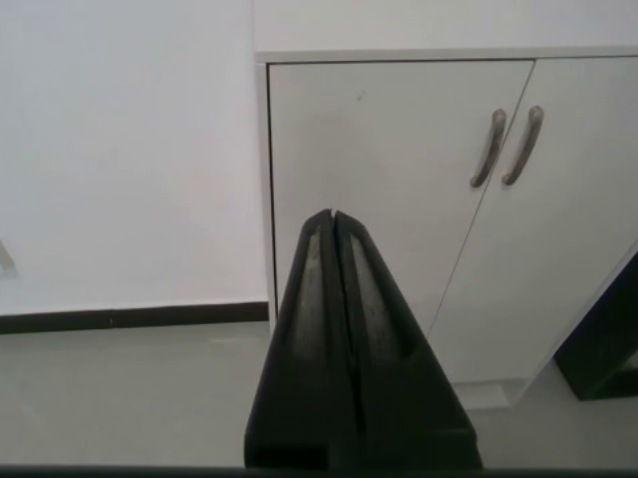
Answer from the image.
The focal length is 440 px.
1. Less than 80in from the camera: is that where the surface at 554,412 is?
yes
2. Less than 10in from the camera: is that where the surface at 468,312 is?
no
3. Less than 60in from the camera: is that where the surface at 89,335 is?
yes
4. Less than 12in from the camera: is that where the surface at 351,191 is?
no
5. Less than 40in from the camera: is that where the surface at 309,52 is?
yes
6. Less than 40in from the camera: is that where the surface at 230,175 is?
yes
